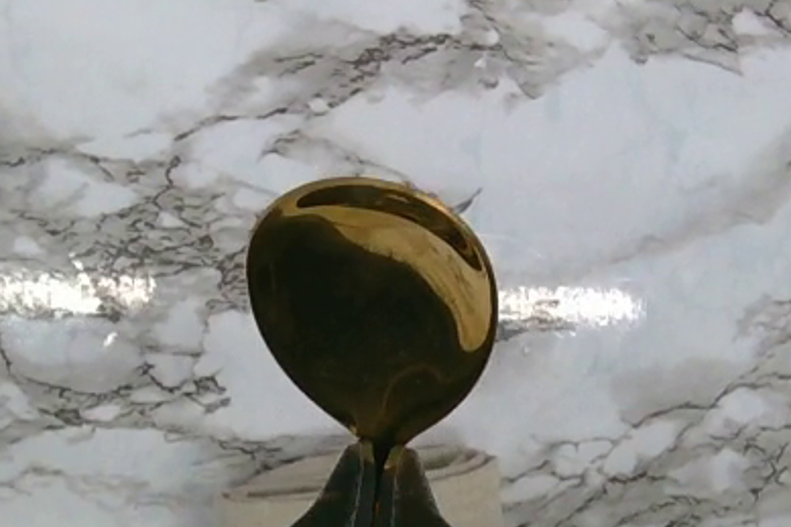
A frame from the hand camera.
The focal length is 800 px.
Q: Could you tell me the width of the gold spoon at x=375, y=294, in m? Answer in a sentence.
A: The gold spoon at x=375, y=294 is roughly 0.046 m across.
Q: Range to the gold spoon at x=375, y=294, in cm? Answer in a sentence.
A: The distance between the lens and the gold spoon at x=375, y=294 is 13.5 cm.
